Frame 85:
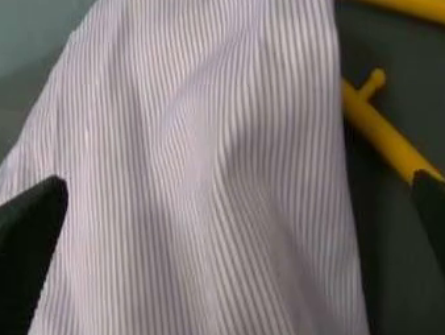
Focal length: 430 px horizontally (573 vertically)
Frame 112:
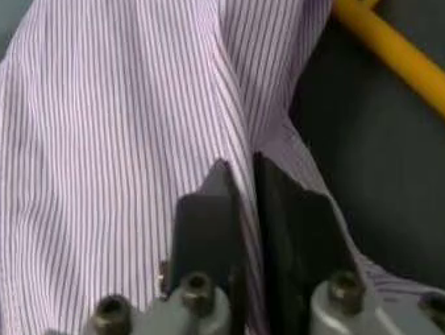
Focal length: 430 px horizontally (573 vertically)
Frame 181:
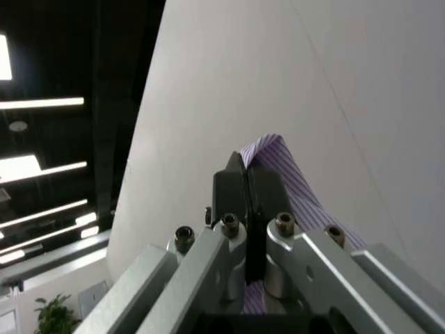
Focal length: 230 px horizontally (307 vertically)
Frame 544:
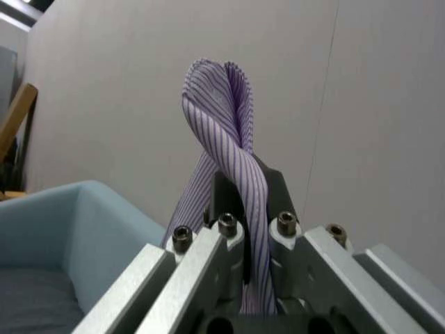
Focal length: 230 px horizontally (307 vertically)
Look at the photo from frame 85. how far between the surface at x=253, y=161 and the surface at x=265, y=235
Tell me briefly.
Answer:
Straight line: 2.0 cm.
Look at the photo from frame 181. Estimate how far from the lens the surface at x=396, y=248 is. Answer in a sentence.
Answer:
The camera is 41.8 cm from the surface at x=396, y=248.
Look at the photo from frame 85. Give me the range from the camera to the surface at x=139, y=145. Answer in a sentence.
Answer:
It's roughly 17.4 cm from the lens.
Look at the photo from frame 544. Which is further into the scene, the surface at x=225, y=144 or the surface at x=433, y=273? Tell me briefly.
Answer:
The surface at x=433, y=273, I'd say.
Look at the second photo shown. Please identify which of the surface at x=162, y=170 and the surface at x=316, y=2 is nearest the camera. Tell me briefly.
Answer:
The surface at x=162, y=170, by the look of it.
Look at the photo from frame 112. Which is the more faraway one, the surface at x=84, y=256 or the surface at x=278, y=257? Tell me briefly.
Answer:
The surface at x=84, y=256, by depth.
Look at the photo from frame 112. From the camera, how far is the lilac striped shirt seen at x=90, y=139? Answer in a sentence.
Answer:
The camera is 15.8 cm from the lilac striped shirt seen at x=90, y=139.
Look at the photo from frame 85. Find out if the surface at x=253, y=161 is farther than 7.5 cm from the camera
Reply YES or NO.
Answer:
YES
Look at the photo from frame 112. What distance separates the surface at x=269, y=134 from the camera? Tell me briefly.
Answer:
Estimated at 15.1 cm.
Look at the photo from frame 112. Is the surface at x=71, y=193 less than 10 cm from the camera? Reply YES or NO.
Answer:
NO
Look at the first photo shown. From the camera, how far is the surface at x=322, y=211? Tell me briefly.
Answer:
Around 15.2 cm.
